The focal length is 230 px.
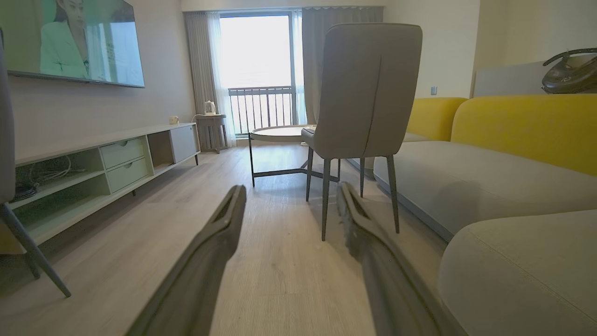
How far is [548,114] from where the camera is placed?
1081mm

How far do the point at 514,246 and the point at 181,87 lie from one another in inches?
142.55

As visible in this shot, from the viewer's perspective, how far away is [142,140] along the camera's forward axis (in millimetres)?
1648

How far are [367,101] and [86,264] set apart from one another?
4.770 ft

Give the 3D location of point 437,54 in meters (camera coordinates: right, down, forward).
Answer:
(1.496, -1.130, 2.385)

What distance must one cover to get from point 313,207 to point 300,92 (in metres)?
2.61

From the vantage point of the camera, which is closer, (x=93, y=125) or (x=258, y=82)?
(x=93, y=125)

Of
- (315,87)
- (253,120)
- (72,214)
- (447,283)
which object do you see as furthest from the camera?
(253,120)

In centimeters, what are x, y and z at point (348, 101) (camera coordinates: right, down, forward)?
(21.1, -24.3, 94.3)

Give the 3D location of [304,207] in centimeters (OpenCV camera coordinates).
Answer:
(4.9, 31.0, 148.8)

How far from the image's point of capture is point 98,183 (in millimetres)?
1307

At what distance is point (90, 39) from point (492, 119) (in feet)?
9.29

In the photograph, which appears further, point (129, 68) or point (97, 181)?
point (129, 68)

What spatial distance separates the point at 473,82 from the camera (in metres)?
1.96

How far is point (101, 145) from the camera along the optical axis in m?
1.25

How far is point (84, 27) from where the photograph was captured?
1543 mm

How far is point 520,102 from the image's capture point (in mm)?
1236

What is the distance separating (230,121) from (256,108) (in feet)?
1.55

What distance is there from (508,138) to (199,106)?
12.137 feet

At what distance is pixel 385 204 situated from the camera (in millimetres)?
1460

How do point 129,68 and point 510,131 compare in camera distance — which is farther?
point 129,68

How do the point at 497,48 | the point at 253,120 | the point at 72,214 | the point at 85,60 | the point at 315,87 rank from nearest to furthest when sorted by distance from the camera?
the point at 72,214 → the point at 85,60 → the point at 497,48 → the point at 315,87 → the point at 253,120

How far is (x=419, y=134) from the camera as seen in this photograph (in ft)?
6.79
